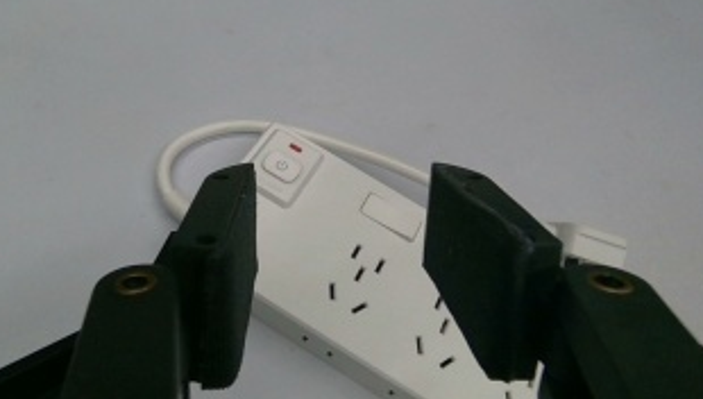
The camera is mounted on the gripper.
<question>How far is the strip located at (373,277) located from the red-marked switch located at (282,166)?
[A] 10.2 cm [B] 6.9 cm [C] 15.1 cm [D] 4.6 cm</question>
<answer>B</answer>
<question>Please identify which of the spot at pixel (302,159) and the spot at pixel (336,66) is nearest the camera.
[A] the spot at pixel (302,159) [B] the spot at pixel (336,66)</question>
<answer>A</answer>
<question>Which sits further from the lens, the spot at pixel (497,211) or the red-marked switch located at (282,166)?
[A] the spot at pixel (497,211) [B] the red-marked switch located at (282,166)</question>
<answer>B</answer>
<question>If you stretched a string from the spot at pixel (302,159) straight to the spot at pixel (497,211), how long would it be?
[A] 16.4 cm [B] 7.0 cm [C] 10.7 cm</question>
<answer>A</answer>
